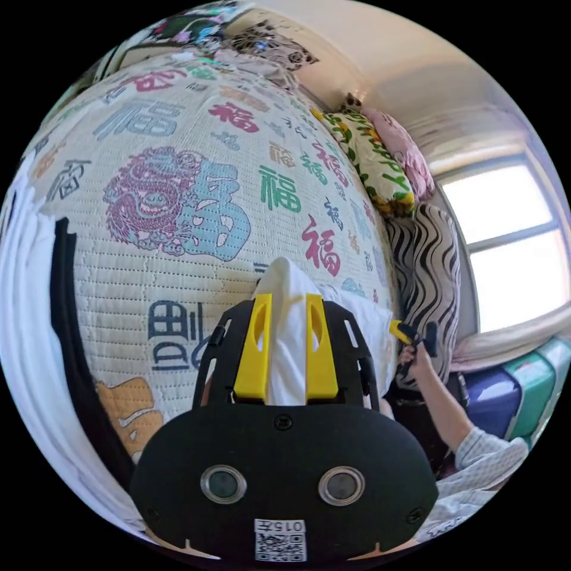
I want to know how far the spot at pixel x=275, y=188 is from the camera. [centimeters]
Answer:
28.2 cm
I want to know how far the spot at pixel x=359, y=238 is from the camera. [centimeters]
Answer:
51.8 cm
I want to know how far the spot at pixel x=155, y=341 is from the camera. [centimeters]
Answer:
12.8 cm
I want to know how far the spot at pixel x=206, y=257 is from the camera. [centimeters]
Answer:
17.8 cm
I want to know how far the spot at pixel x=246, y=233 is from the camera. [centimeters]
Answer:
22.1 cm
